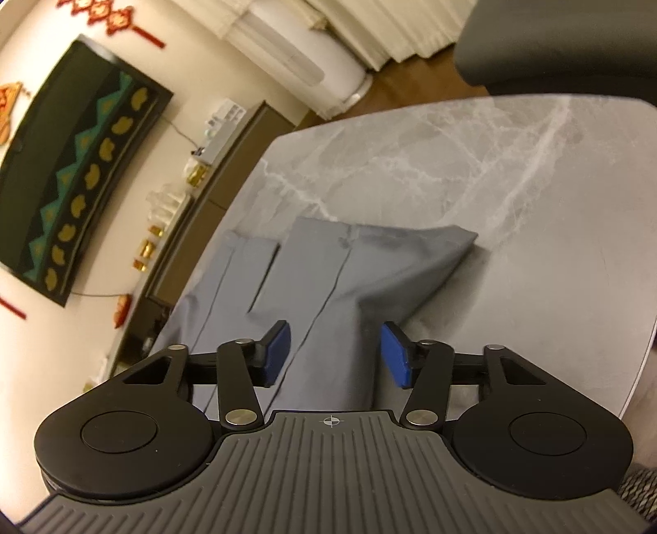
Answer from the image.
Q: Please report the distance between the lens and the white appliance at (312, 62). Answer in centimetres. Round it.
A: 145 cm from the camera.
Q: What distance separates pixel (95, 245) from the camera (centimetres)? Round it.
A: About 143 cm from the camera.
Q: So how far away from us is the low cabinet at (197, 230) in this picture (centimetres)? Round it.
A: Looks like 144 cm.
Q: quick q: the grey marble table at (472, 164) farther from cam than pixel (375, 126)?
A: nope
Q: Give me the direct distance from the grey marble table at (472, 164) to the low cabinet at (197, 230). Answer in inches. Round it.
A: ~58 in
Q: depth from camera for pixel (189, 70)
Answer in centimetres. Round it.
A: Maybe 144 cm.
